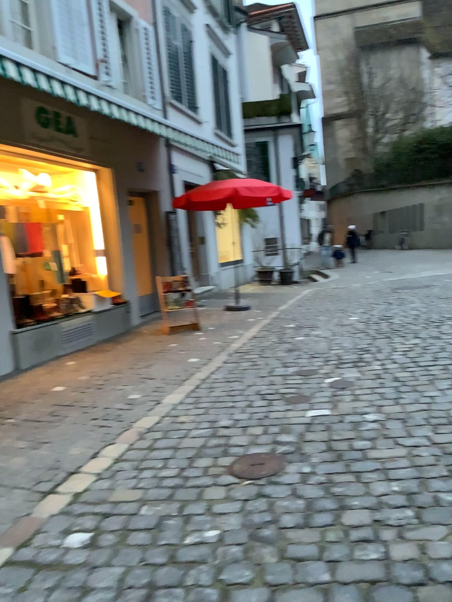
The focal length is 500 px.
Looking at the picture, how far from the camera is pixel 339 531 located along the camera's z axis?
6.78 feet

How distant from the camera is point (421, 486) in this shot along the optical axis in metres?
2.33

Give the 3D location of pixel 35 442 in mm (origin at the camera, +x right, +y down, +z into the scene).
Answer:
(-1273, 993, 3363)

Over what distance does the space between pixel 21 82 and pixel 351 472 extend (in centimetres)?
338

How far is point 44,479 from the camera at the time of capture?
285 centimetres

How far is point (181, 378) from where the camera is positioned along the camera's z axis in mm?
4539

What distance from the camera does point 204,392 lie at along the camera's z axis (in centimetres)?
412

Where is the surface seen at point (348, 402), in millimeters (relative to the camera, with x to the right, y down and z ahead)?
(877, 766, 3557)

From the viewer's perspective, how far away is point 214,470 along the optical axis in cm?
277

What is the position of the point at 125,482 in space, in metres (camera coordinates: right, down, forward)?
(-0.55, 1.03, 2.75)

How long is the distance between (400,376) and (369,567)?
2.33 m

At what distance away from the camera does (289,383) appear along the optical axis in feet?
13.6

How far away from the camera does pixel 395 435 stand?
2.92 metres

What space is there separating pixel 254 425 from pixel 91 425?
46.4 inches

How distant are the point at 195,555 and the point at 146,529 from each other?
1.10 ft

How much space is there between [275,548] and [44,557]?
1.00m

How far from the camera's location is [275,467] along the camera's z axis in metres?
2.70
